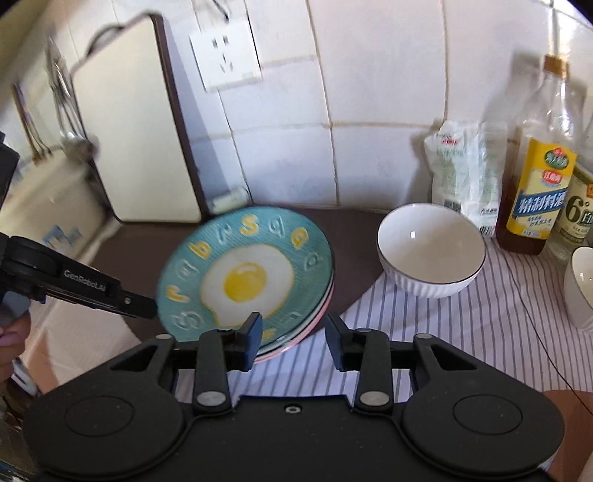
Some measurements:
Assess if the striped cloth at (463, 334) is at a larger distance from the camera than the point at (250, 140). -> No.
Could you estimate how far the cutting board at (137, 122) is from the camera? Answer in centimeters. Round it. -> 35 centimeters.
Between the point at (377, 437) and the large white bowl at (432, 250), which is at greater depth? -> The large white bowl at (432, 250).
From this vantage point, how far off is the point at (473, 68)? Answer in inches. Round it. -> 8 inches.
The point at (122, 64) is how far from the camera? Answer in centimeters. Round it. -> 28 centimeters.
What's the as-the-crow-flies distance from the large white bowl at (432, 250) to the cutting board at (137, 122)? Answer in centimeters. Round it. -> 46 centimeters.
